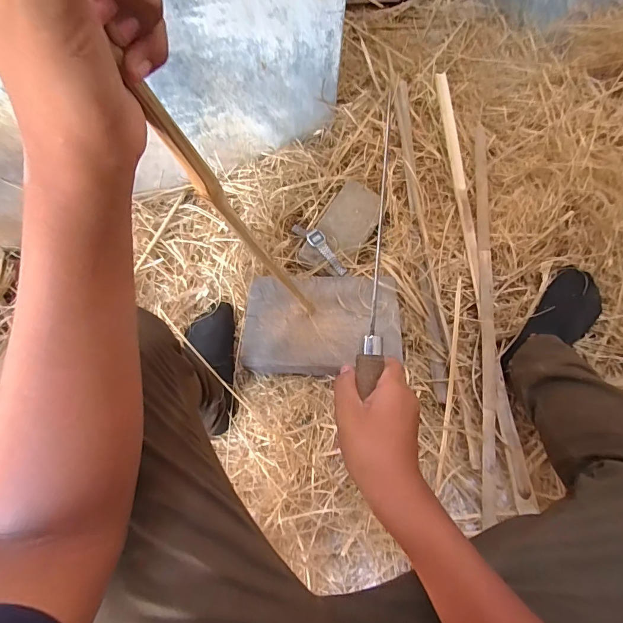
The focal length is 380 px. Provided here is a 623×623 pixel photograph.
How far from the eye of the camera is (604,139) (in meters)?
0.71

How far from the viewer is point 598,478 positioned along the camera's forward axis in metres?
0.35

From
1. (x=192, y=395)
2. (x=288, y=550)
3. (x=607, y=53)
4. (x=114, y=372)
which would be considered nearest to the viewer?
(x=114, y=372)

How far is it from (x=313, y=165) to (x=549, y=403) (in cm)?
61.6

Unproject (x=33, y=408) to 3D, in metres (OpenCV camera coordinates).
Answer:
(-0.150, 0.052, 0.208)

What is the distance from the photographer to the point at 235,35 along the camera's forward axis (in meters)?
0.61

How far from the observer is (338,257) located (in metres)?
0.75

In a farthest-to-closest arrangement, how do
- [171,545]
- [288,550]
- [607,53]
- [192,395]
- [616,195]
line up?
[607,53]
[616,195]
[288,550]
[192,395]
[171,545]

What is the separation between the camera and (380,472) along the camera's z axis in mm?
311

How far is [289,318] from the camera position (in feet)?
2.26

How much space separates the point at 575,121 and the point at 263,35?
0.61 m

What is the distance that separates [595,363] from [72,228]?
2.750 ft

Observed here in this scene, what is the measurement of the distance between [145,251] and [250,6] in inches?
19.17

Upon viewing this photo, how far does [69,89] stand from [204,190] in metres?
0.14

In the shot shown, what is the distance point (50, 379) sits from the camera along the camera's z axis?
206 mm

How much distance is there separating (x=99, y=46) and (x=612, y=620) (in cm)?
48.7

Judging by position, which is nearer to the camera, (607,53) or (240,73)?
(240,73)

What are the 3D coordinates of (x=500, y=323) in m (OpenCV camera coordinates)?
(0.366, 0.023, 0.740)

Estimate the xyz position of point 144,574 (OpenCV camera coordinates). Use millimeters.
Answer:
(-125, 197, 291)

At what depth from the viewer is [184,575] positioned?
0.987 ft

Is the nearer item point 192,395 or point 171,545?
point 171,545

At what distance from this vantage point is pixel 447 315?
2.395 ft

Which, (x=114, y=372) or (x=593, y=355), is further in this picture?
(x=593, y=355)
